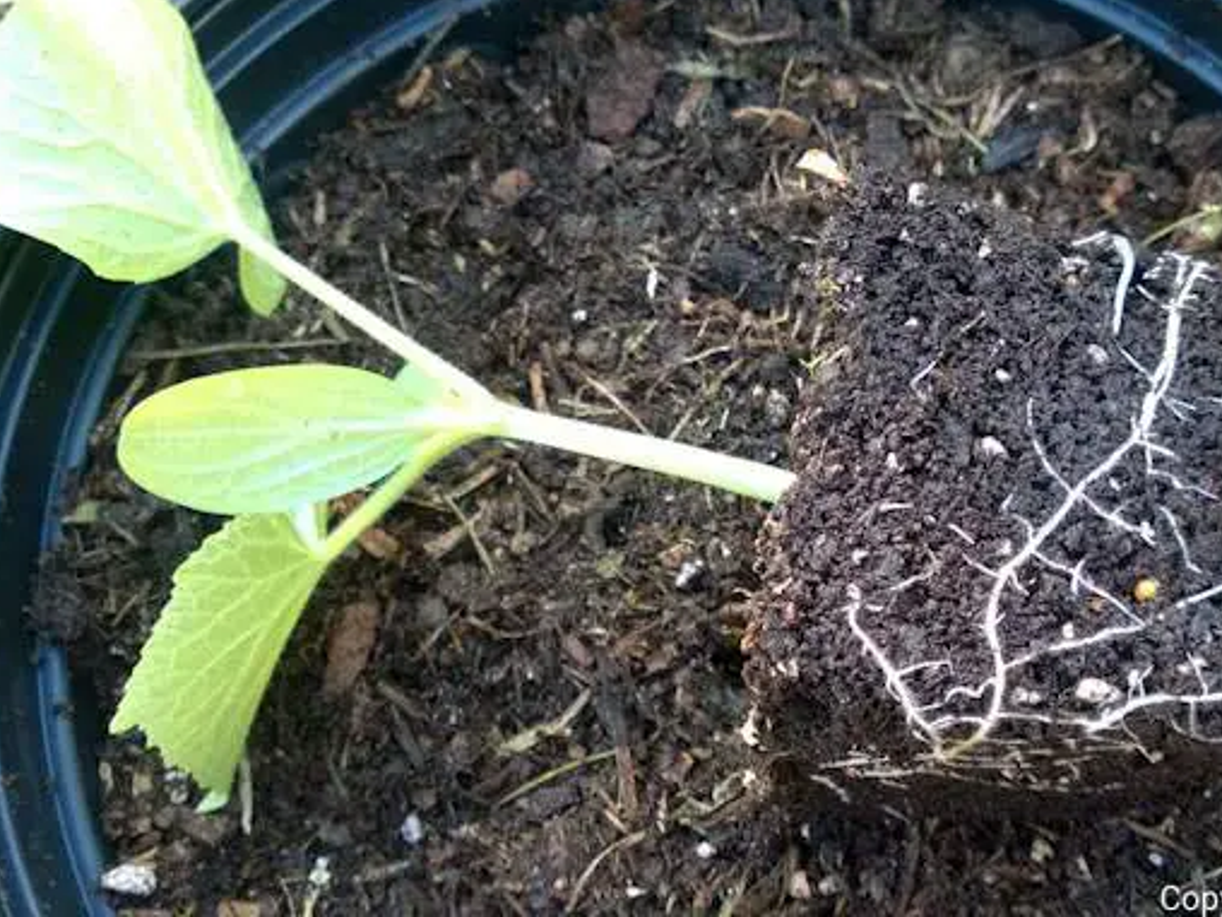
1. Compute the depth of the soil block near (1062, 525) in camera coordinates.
237 millimetres
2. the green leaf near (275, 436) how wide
15 millimetres
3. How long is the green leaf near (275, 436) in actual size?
36 millimetres
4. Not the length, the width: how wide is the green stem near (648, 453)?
3 millimetres
